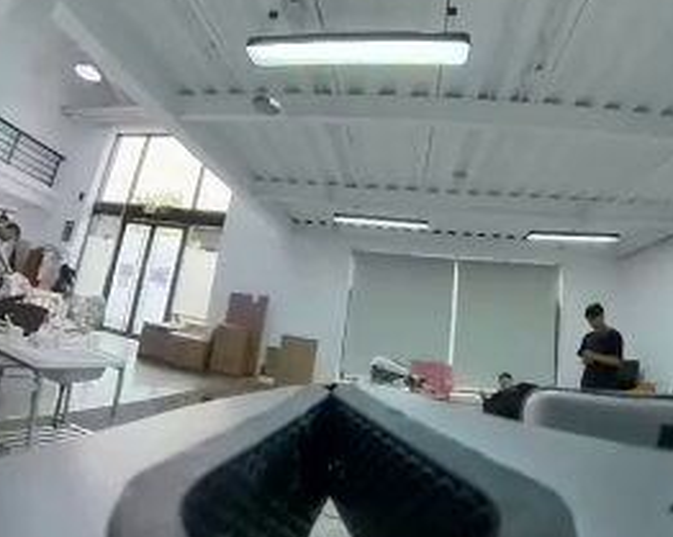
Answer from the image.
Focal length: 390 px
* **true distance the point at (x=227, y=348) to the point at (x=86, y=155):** 388.2 cm.
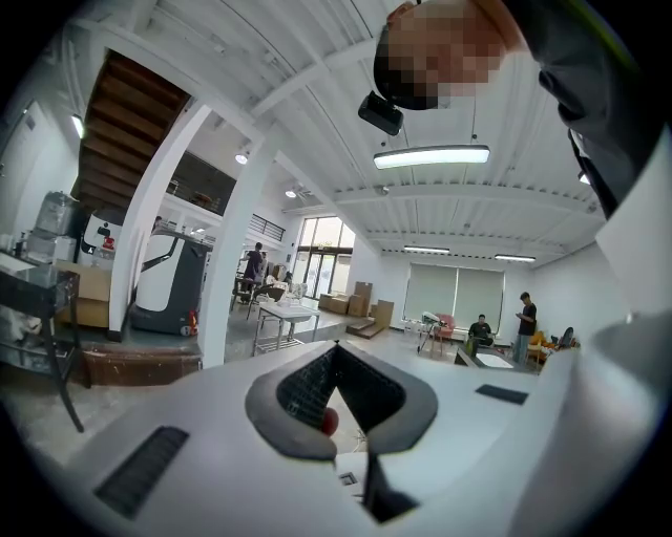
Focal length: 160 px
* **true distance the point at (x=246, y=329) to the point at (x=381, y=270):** 426.9 cm.
